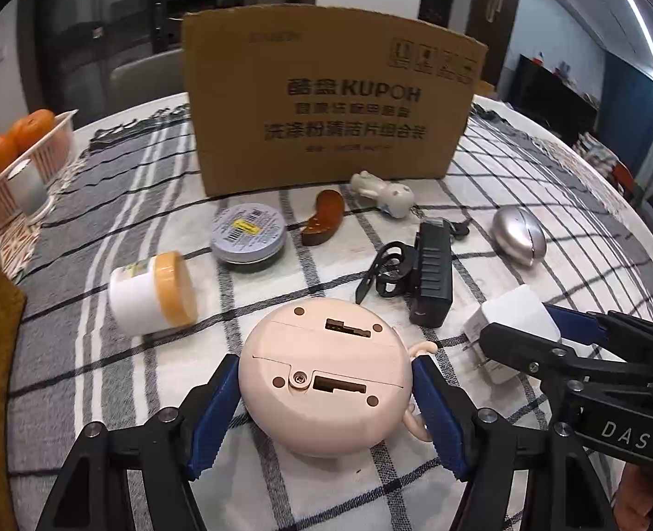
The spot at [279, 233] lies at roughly 171 mm from the camera.
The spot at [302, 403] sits 86 mm from the camera.
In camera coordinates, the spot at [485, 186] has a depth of 279 mm.
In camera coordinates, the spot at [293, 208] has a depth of 216 mm.
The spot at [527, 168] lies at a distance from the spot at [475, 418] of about 446 mm.
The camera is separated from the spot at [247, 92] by 156 mm.
